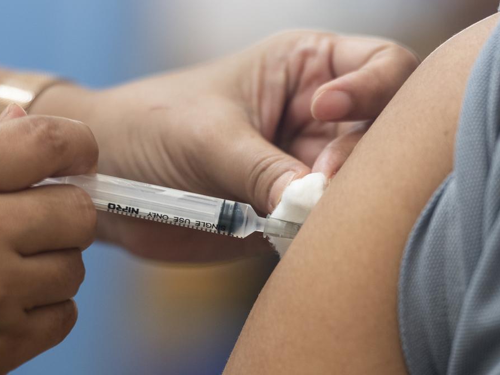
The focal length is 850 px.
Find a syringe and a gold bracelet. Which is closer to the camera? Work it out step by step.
Syringe: at (176, 206), depth ~ 25.0 cm
Gold bracelet: at (18, 92), depth ~ 33.6 cm
Compare the depths: 25.0 < 33.6
Closer: syringe
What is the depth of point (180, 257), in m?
0.342
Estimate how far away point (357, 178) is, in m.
0.203
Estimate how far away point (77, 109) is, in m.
0.341
